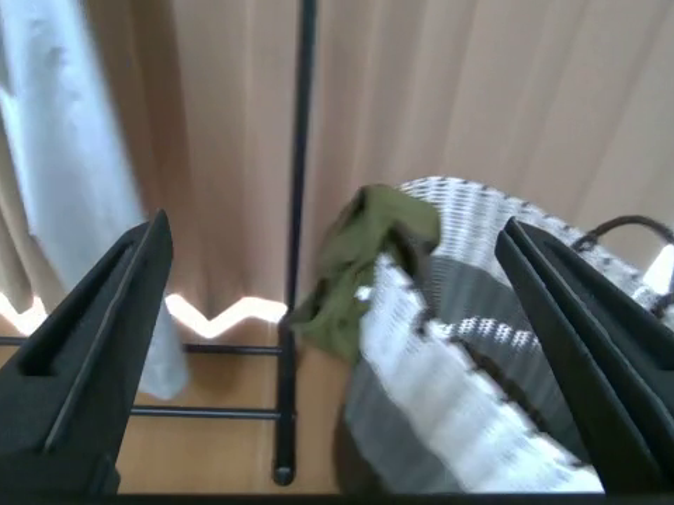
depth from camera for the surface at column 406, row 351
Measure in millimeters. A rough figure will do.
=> approx. 500 millimeters
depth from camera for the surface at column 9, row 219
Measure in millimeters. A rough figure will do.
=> approx. 770 millimeters
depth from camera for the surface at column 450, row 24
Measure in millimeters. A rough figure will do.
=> approx. 768 millimeters
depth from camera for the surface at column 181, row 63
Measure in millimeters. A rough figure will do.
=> approx. 741 millimeters
